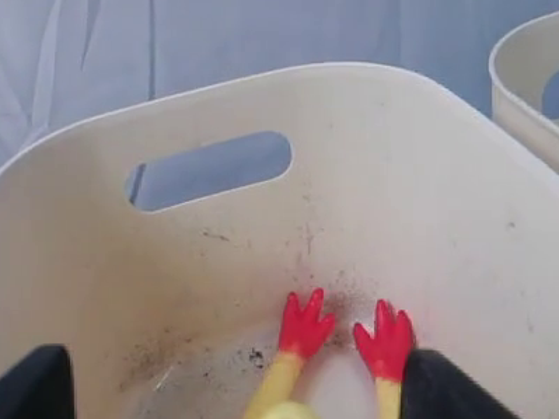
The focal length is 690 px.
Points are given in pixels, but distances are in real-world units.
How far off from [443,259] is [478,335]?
3.3cm

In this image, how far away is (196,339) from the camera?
359 mm

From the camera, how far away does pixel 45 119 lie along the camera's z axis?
0.44m

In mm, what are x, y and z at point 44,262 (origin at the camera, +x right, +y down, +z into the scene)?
(-92, 21, 265)

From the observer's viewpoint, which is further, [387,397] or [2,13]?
[2,13]

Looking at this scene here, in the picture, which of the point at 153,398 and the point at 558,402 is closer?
the point at 558,402

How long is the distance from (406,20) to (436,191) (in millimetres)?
224

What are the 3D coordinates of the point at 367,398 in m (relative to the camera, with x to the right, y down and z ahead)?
(0.042, 0.090, 0.333)

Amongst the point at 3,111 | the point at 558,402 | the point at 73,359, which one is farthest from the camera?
the point at 3,111

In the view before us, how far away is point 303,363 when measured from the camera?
348 mm

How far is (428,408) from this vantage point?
0.10 meters

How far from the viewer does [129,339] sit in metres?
0.33

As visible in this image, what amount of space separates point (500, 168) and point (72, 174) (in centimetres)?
16.6

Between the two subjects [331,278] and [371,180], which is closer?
[371,180]

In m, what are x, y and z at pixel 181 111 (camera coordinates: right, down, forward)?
(-0.042, -0.042, 0.294)

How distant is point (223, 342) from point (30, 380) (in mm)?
268

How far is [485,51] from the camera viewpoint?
503 millimetres

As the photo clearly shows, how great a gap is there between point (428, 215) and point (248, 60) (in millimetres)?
207

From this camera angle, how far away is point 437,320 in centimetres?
31.2

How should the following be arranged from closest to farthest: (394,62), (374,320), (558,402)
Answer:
(558,402)
(374,320)
(394,62)

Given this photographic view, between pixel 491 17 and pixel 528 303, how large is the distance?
30.4cm

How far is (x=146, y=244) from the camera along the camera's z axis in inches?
12.50

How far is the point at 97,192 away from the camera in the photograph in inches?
11.53
